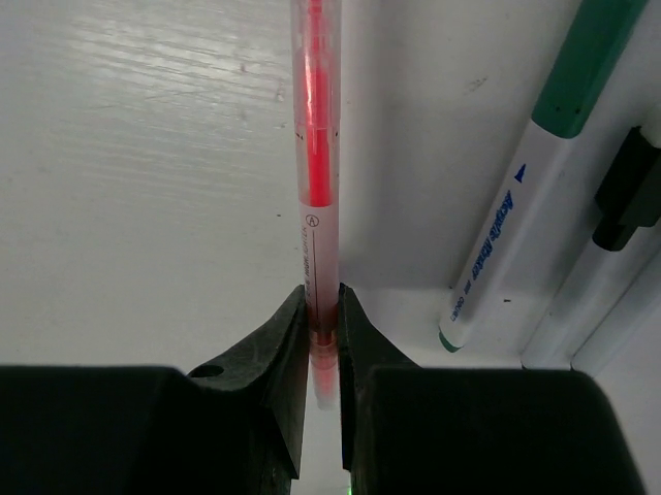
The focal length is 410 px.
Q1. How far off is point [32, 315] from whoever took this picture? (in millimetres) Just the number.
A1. 200

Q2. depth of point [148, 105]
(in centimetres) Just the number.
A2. 12

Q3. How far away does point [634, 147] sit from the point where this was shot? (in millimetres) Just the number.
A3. 101

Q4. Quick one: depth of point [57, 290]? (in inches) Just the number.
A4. 7

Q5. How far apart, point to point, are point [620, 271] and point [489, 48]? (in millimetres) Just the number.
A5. 87

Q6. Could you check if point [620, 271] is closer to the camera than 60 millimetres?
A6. nope

